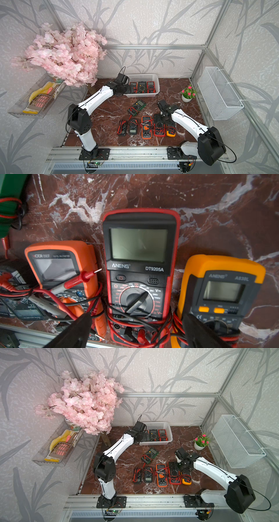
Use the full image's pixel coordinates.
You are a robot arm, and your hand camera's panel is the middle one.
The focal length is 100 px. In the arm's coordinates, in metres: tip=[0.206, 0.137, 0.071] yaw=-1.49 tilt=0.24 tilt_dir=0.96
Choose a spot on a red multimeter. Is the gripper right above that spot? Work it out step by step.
Red multimeter: at (140, 264)
Where the gripper would land: (141, 296)
Offset right in the picture ≈ -0.003 m
Offset up in the picture ≈ 0.039 m
Picture right, in the arm's axes = (cos(yaw), sin(yaw)) = (cos(-1.49), sin(-1.49)) = (0.081, -0.997)
Picture up, in the arm's axes = (-sin(yaw), cos(yaw)) = (0.997, 0.081)
Move = offset right · picture right + offset up · picture up = -0.003 · (0.081, -0.997) + 0.039 · (0.997, 0.081) = (0.039, 0.006) m
Target = tip + move = (0.206, 0.137) + (0.039, 0.006) = (0.245, 0.143) m
Length of the move = √(0.039² + 0.006²) = 0.039 m
Lined up (within 0.02 m)? 0.039 ≥ 0.02, so no
